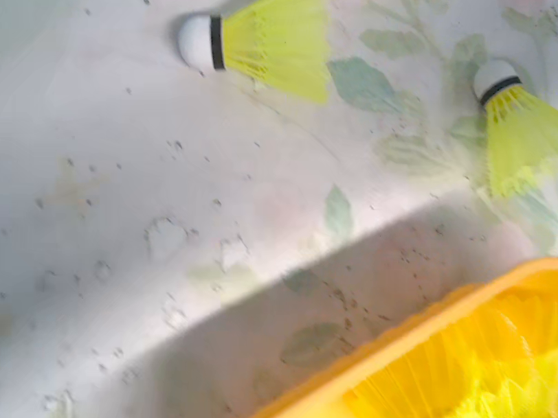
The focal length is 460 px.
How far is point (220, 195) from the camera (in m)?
0.243
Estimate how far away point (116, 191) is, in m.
0.227
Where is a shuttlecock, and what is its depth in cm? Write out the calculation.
Location: (271, 42)
Endpoints: (178, 39), (326, 38)
Apparent size = √((326 - 178)² + (39 - 38)²) = 148 px
Physical size ≈ 7.9 cm
Depth = focal length × physical size / apparent size = 460 × 7.9 / 148 = 24.6 cm
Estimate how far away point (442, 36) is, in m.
0.309
